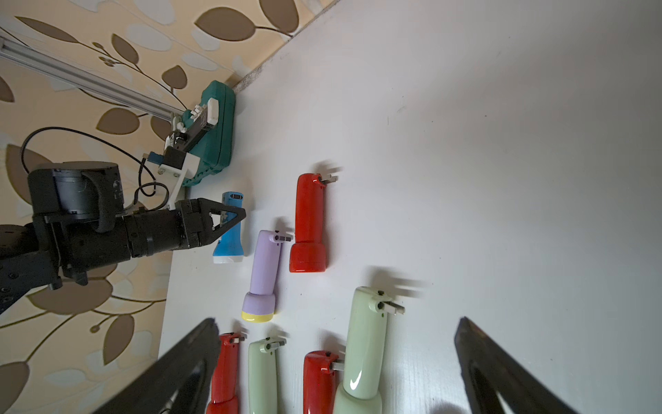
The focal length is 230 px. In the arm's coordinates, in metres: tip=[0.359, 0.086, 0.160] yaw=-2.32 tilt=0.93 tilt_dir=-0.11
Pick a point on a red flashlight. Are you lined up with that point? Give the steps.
Red flashlight: at (307, 252)
Spot straight below the gripper: (442, 296)
Offset right in the picture ≈ -0.144 m
Offset up in the picture ≈ 0.037 m
Picture right, in the arm's axes = (cos(yaw), sin(yaw)) = (cos(-2.32), sin(-2.32)) = (-0.681, -0.732)
Picture up, in the arm's axes = (-sin(yaw), cos(yaw)) = (0.732, -0.681)
Move = offset right * picture right + offset up * picture up = -0.144 * (-0.681, -0.732) + 0.037 * (0.732, -0.681) = (0.125, 0.080) m
New position = tip + move = (0.359, 0.086) + (0.125, 0.080) = (0.484, 0.166) m
Distance to move = sqrt(0.125^2 + 0.080^2) = 0.148 m
Lined up (within 0.02 m)? 0.148 >= 0.02, so no
